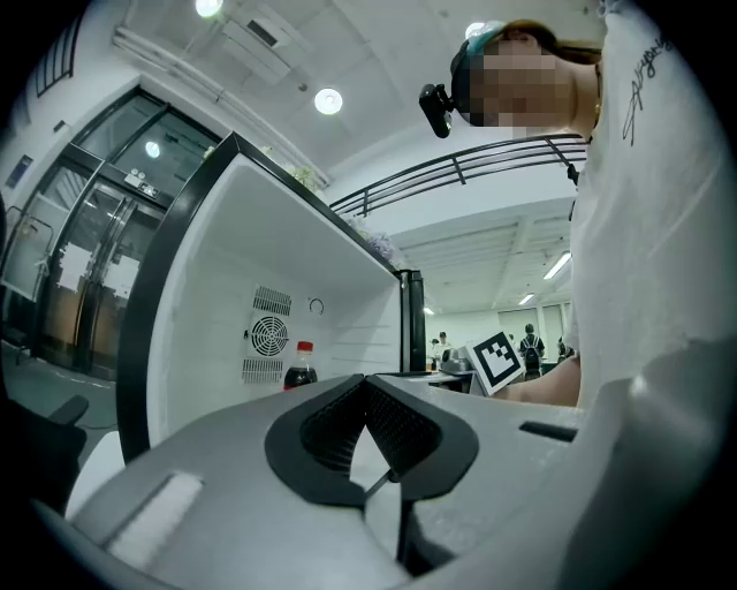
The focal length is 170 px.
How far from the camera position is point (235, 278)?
0.949 feet

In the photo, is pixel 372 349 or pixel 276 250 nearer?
pixel 276 250

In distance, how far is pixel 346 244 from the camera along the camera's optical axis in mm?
273

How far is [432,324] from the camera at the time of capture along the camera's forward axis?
5768 mm

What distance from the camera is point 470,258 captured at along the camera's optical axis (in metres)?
2.85

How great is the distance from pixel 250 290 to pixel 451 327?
20.089 ft

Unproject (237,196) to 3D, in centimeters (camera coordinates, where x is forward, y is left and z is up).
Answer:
(15.8, 14.8, 10.9)

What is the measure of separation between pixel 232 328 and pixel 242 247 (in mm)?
151

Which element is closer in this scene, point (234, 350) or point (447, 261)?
point (234, 350)

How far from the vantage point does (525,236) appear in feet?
6.24

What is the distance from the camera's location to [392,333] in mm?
378

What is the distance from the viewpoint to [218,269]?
0.26m

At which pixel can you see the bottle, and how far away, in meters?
(301, 364), 0.299 meters

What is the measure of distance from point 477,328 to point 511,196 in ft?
15.34

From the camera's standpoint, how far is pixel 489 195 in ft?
5.45

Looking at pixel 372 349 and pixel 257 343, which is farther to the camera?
pixel 372 349

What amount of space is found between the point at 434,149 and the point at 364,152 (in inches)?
64.12

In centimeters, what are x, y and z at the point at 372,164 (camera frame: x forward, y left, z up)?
(323.8, -12.8, 273.0)
